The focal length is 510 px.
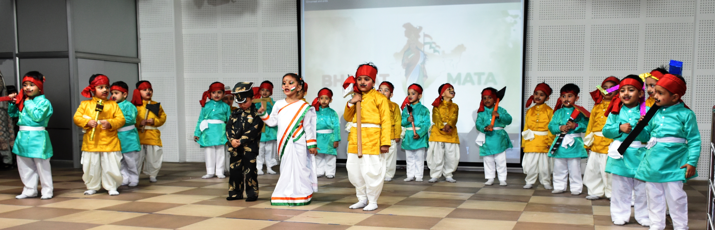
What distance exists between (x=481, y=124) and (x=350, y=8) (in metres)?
3.14

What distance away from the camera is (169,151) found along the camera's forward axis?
9.33 metres

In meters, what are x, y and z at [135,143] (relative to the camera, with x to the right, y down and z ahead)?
(-2.73, 0.35, 6.27)

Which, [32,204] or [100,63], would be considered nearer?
[32,204]

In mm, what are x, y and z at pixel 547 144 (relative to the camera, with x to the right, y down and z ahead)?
(2289, 357, 6152)

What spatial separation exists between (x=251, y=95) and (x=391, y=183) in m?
2.37

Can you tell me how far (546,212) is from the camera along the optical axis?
4625 mm

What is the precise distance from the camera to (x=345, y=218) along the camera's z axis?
4348mm

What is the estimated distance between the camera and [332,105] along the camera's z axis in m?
8.65

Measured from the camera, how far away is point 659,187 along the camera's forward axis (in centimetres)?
374

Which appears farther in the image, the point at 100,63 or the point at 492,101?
the point at 100,63

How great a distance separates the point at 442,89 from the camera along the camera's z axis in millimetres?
6934

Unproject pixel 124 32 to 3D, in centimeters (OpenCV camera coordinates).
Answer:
(-417, -148, 913)

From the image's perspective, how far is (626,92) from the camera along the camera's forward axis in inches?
160

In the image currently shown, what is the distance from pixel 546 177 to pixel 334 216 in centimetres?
305

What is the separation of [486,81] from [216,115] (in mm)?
4116

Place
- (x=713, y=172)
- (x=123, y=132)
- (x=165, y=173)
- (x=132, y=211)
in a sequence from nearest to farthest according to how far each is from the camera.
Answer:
(x=713, y=172), (x=132, y=211), (x=123, y=132), (x=165, y=173)

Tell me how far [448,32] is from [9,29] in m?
7.24

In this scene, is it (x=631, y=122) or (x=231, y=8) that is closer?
(x=631, y=122)

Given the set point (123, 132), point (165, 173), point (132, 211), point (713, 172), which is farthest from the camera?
point (165, 173)

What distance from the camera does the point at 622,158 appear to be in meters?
4.10

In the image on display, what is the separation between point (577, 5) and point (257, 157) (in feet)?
17.2

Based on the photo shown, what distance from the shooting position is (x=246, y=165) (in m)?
5.25
